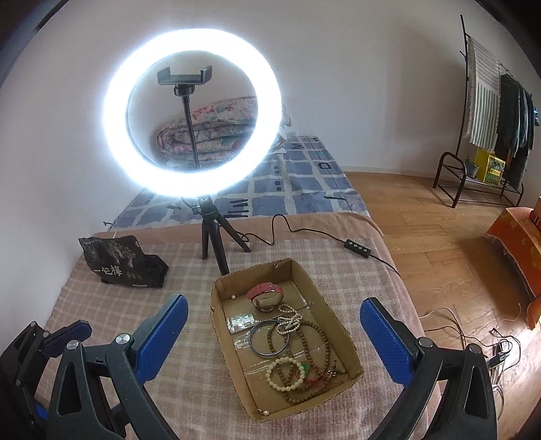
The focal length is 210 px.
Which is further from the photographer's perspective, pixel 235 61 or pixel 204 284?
pixel 204 284

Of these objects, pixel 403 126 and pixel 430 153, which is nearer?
pixel 403 126

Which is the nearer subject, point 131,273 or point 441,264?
point 131,273

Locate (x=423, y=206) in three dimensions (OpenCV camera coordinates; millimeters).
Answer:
(1098, -211, 1215)

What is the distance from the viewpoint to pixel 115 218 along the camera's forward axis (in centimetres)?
73.6

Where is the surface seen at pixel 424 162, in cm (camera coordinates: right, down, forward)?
(146.4, -69.4, 151.2)

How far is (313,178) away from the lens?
855 millimetres

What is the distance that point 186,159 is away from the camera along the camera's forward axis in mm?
1061

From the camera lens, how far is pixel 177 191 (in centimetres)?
31.1

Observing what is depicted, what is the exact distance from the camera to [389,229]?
41.53 inches

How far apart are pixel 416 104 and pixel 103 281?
2215 mm

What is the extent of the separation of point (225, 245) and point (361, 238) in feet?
1.188

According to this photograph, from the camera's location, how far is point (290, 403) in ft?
0.787

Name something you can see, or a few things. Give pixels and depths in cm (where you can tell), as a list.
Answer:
- dark bangle [269,338]
- white bead string [289,320]
- shallow cardboard tray [348,342]: 26.8 cm
- long brown bead necklace [327,350]
- small tripod [211,230]: 38.4 cm
- black snack bag [122,264]: 40.2 cm

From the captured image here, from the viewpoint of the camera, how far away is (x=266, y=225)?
0.589m

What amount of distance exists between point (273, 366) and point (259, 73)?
0.421m

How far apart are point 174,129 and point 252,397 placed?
118.4 centimetres

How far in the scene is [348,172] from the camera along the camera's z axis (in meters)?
1.635
